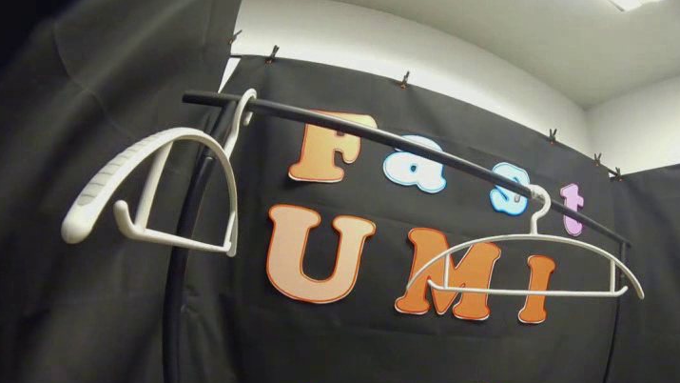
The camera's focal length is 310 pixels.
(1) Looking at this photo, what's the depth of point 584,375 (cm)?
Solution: 74.7 centimetres
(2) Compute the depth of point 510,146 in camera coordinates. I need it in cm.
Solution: 115.9 centimetres
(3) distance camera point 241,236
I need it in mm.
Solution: 951 millimetres
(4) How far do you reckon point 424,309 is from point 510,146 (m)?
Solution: 0.860 metres
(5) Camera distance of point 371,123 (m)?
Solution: 1.114 metres
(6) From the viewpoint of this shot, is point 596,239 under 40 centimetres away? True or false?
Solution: False
